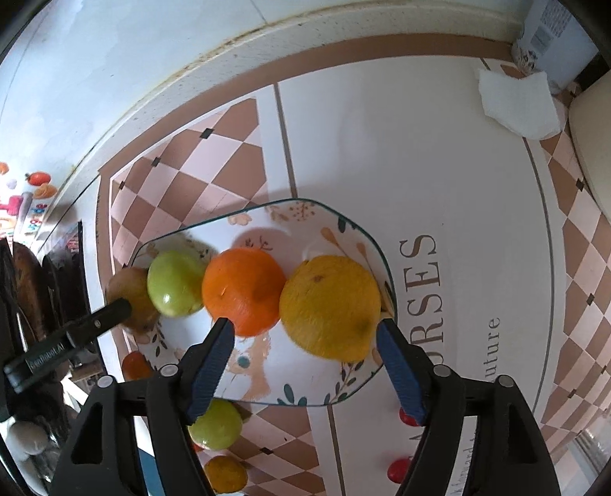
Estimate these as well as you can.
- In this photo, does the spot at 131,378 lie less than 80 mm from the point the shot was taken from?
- No
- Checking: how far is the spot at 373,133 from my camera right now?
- 177 mm
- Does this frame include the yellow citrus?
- Yes
